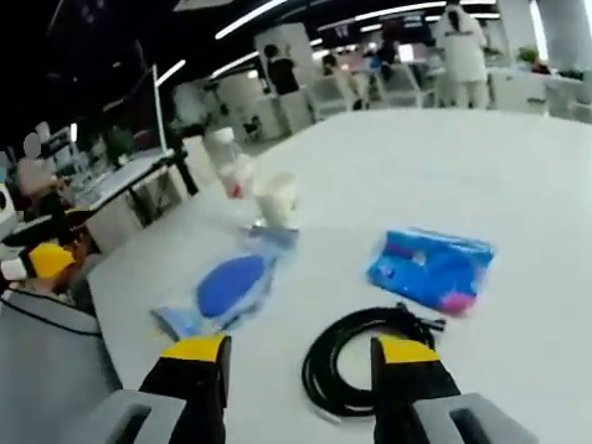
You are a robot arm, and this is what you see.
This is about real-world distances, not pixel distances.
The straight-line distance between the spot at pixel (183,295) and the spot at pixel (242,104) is 499.0 cm.
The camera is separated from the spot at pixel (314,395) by 18.0 cm.
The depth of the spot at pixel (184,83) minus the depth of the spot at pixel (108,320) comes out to 398.0 cm.
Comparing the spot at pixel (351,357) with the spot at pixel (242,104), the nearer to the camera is the spot at pixel (351,357).
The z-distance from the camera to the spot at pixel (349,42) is 289.9 cm.
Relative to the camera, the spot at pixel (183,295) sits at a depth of 32.6 cm.
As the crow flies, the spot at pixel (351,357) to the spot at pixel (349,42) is 376.5 cm.
